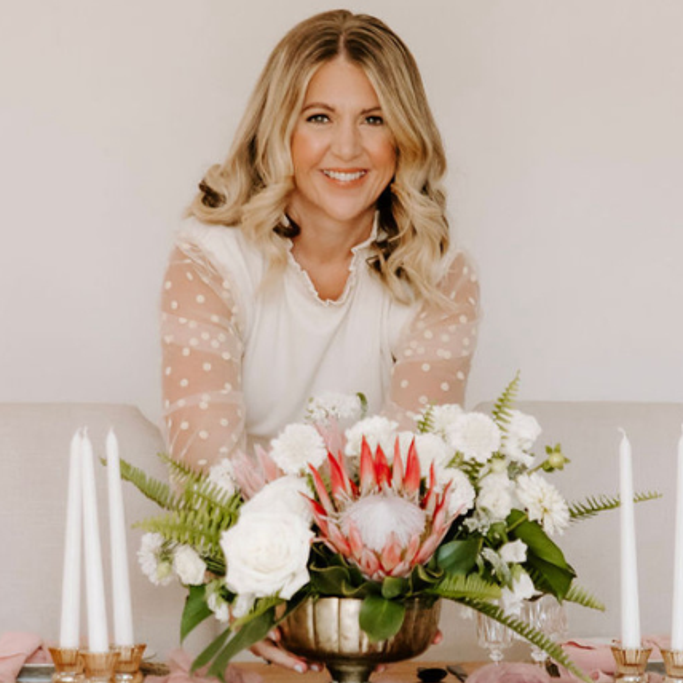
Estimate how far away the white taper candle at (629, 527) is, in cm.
246.3
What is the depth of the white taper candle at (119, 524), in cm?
245.7
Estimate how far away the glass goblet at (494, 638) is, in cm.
266.1
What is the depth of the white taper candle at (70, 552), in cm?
244.4
